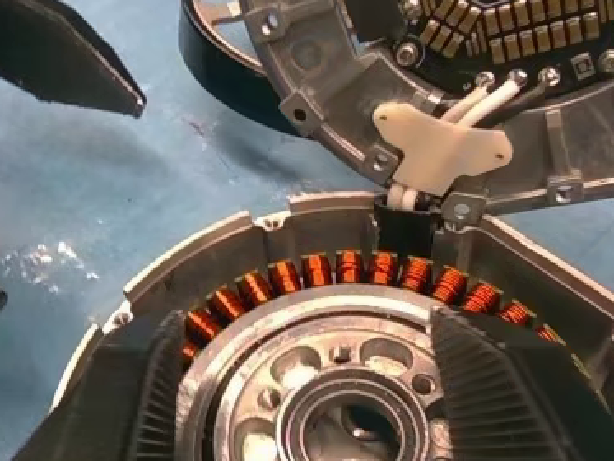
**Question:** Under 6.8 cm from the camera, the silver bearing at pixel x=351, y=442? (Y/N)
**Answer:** N

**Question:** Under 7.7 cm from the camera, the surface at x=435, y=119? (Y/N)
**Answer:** N

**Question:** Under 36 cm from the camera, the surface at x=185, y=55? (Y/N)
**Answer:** Y

